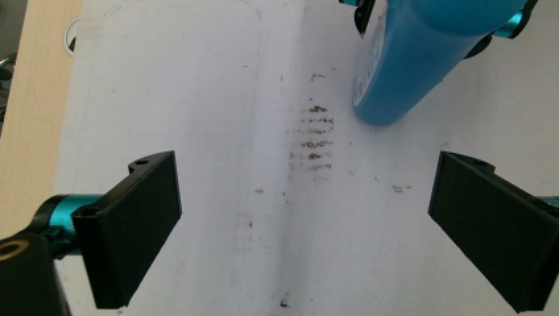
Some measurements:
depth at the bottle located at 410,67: 6 in
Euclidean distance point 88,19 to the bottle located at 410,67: 13 in
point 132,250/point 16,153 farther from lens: Point 16,153
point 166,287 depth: 10 in
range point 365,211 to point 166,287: 8 in
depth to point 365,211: 10 in
